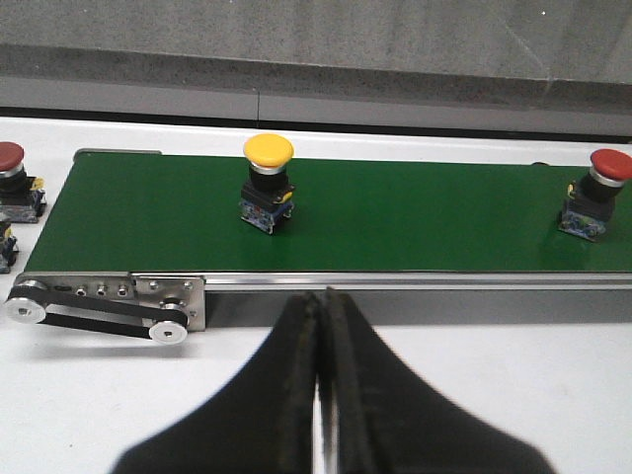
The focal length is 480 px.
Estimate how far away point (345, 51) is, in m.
0.616
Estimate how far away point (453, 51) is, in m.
0.646
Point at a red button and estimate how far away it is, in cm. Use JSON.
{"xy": [610, 163], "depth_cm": 40.1}
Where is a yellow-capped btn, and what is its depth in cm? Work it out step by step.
Location: (267, 204)
Edges: (265, 231), (270, 133)
Size in the image = sqrt((270 - 265)**2 + (231 - 133)**2) = 98 px
Physical size ~ 8.0 cm
Depth = focal length * physical size / size in the image = 480 * 8.0 / 98 = 39.2 cm
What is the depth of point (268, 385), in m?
0.076
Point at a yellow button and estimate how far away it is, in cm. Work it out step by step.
Location: (269, 150)
Edges: (244, 150), (293, 150)
Size in the image = 293 - 244 = 49 px
Physical size ~ 3.8 cm
Depth = focal length * physical size / size in the image = 480 * 3.8 / 49 = 37.2 cm
